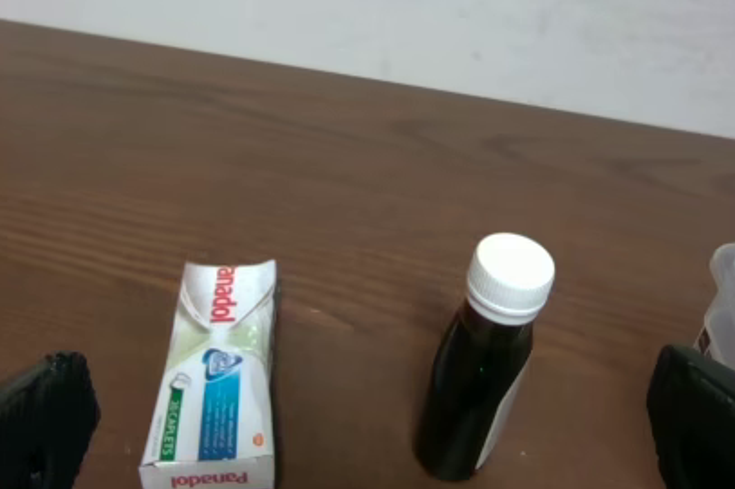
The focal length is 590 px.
Between the dark bottle and the white Panadol box at pixel (206, 457), which object is the farther one from the gripper's fingertips?
The white Panadol box.
If the robot picked up the white Panadol box at pixel (206, 457), would it need to carry it left or right to reach the white cap at pixel (511, 266)?
Right.
The white cap at pixel (511, 266) won't move. To reach it, does the white Panadol box at pixel (206, 457) go up or down in the image?
Up.
